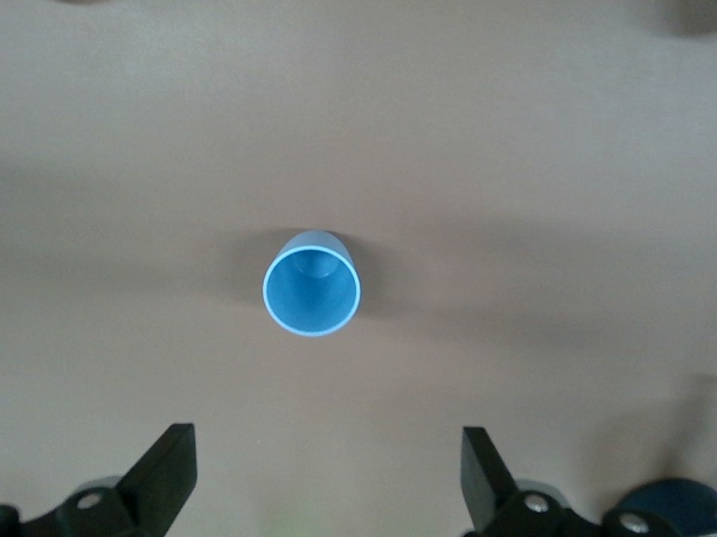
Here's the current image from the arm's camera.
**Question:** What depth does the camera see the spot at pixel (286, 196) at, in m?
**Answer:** 0.450 m.

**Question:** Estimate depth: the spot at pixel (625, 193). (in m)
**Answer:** 0.446 m.

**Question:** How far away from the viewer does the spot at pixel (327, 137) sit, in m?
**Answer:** 0.431 m.

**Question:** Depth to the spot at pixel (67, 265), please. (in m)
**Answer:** 0.474 m.

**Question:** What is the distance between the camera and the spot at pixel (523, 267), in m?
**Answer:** 0.471 m.

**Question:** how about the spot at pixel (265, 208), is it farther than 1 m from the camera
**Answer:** No.

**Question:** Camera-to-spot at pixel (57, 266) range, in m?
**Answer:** 0.475 m.

